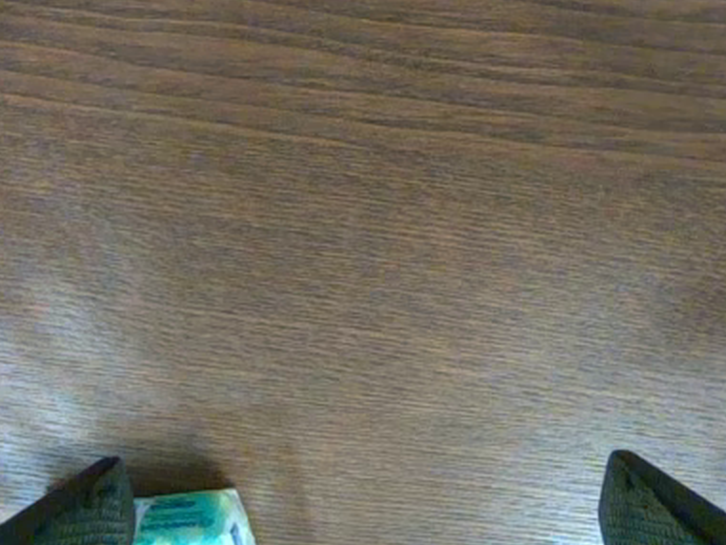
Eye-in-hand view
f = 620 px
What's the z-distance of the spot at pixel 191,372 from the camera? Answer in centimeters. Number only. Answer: 19
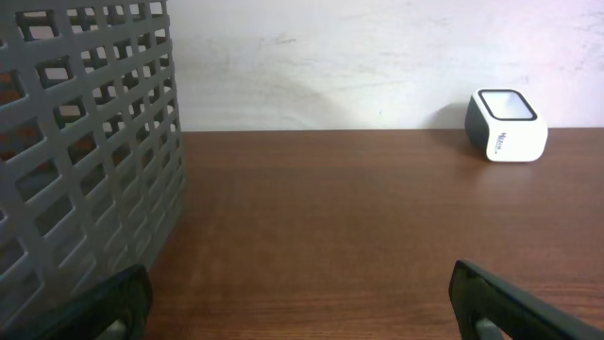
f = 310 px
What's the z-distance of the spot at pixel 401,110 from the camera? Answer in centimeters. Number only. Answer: 61
